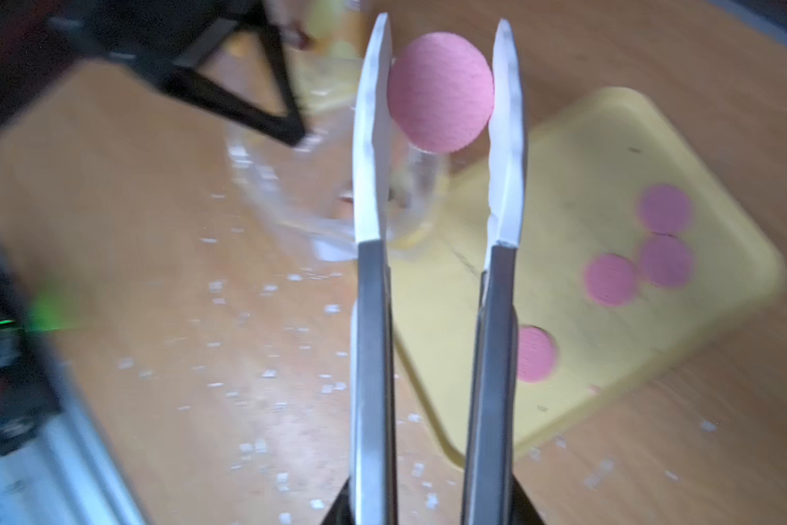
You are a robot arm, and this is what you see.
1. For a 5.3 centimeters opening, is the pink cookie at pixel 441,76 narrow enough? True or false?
true
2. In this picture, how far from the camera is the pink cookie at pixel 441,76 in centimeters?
Relative to the camera, the pink cookie at pixel 441,76 sits at a depth of 10.7 centimeters.
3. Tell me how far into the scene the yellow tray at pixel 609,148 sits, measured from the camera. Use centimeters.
The yellow tray at pixel 609,148 has a depth from the camera of 32.8 centimeters.
